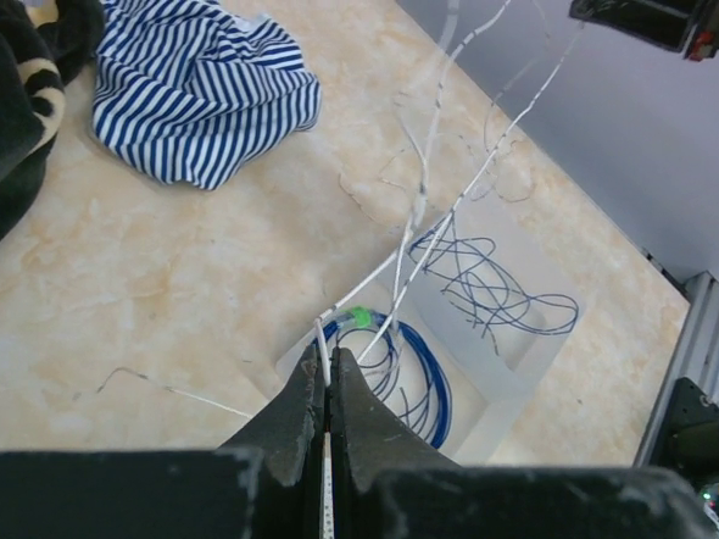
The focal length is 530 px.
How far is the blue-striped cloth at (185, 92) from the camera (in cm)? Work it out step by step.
True size: about 21.0 cm
Endpoints: (96, 86), (320, 103)
Size in pixels = sqrt((320 - 96)^2 + (103 - 86)^2) = 225 px
Depth = focal length * true size / size in pixels = 530 * 21.0 / 225 = 49.5 cm
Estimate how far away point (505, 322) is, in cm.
54.9
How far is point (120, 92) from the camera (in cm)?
43.6
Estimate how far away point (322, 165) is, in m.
0.55
